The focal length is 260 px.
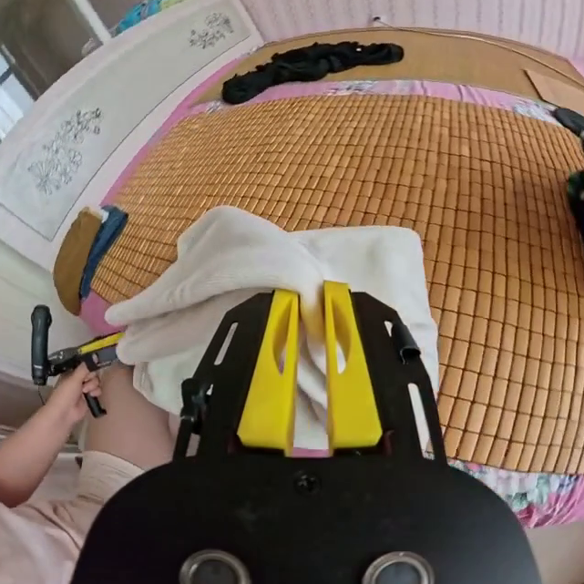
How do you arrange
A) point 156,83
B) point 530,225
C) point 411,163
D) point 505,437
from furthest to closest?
point 156,83
point 411,163
point 530,225
point 505,437

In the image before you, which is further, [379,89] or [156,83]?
[156,83]

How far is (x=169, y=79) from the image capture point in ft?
4.015

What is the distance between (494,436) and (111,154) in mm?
1859

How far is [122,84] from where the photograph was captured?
1.001m

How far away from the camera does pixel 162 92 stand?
48.10 inches

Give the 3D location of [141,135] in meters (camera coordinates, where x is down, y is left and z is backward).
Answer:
(-0.880, 0.875, -1.154)

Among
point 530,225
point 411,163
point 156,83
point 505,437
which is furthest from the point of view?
point 156,83

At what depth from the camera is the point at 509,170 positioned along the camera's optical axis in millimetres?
434

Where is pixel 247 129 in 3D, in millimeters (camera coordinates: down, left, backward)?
(-573, 166, -793)

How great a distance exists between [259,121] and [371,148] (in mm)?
464

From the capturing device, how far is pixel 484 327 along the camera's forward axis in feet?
1.108

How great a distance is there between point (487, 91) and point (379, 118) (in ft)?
1.672

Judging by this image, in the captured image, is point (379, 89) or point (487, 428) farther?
point (379, 89)

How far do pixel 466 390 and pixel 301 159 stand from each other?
0.643 metres

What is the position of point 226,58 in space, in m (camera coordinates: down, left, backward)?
(-1.740, 0.524, -1.402)

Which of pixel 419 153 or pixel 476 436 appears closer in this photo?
pixel 476 436

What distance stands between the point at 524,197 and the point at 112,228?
1218 mm

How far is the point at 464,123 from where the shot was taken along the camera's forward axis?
1.756 feet

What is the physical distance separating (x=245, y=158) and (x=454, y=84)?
836 mm

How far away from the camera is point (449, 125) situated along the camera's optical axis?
0.547 m

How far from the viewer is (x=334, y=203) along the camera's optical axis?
535 mm

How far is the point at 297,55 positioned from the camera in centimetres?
93.4
